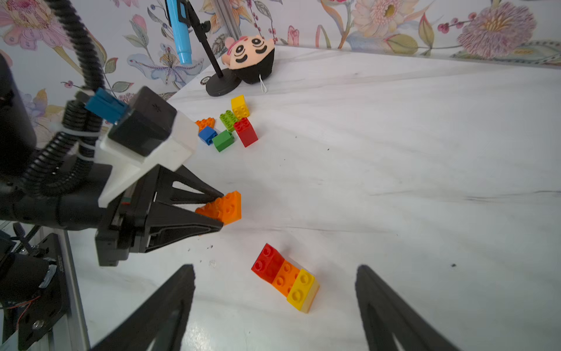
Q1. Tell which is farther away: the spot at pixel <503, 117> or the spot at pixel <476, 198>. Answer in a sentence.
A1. Of the spot at pixel <503, 117> and the spot at pixel <476, 198>, the more remote from the camera is the spot at pixel <503, 117>.

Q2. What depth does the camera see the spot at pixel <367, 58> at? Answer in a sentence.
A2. The spot at pixel <367, 58> appears at a camera distance of 0.452 meters.

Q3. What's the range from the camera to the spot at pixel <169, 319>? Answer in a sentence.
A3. From where the picture was taken, the spot at pixel <169, 319> is about 0.075 meters away.

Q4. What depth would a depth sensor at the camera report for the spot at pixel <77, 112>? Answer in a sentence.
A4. The distance between the lens and the spot at pixel <77, 112> is 0.127 meters.

